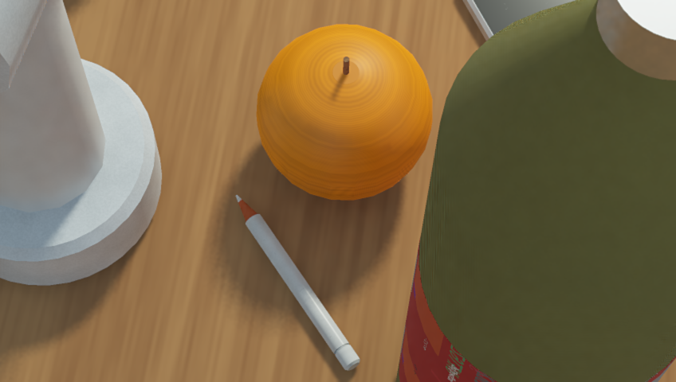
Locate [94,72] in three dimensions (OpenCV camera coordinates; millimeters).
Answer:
(-103, -51, 587)

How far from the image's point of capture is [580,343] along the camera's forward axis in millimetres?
359

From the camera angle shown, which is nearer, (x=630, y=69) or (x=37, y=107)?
(x=630, y=69)

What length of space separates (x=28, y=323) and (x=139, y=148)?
87mm

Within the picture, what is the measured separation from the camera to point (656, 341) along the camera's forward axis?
0.363 meters

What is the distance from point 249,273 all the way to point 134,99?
0.289ft

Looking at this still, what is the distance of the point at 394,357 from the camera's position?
572mm

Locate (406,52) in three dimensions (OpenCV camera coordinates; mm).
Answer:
(28, -57, 569)

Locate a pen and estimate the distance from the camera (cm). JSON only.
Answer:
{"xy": [300, 287], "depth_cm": 57.7}

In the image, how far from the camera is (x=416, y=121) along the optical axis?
55.9 centimetres

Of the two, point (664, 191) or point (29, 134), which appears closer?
point (664, 191)

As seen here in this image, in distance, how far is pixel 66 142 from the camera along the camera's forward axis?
20.61 inches

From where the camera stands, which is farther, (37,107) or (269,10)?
(269,10)

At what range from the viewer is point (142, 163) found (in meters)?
0.569

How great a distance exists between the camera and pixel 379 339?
1.888 ft

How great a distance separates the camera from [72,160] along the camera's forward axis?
53.7 cm

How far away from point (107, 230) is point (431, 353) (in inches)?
6.91

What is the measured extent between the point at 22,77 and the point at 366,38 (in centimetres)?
15.2
